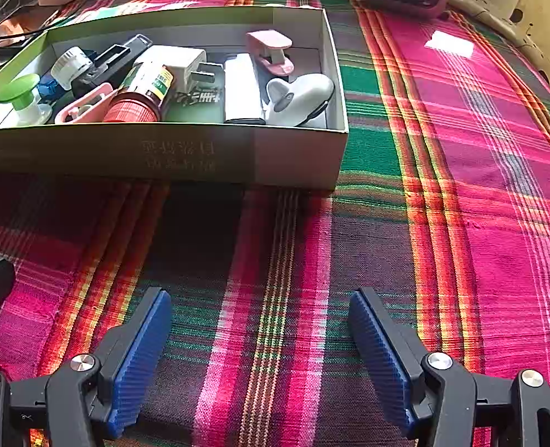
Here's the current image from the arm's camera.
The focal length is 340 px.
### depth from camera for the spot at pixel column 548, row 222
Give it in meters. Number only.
0.153

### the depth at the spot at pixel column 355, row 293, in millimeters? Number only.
115

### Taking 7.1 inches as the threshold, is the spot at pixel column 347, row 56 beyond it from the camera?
yes

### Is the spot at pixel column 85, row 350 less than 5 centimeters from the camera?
no

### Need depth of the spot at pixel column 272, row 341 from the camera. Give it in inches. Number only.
4.7

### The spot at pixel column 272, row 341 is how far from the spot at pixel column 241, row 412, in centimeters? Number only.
2.8

